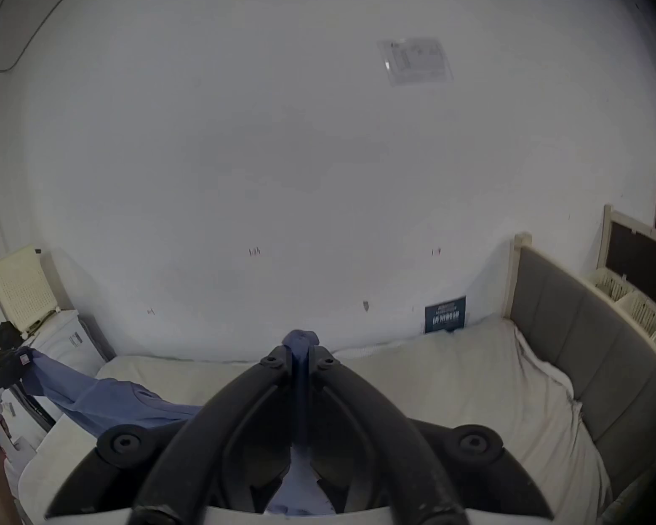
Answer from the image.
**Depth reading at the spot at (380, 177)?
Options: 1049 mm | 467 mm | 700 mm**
700 mm

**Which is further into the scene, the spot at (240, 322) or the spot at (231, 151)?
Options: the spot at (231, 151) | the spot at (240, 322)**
the spot at (240, 322)

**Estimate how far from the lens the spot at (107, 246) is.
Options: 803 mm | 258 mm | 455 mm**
803 mm

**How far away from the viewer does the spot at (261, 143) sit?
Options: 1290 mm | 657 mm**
657 mm

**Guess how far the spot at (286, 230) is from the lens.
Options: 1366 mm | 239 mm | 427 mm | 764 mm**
764 mm

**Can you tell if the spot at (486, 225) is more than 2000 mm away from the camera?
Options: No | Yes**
No

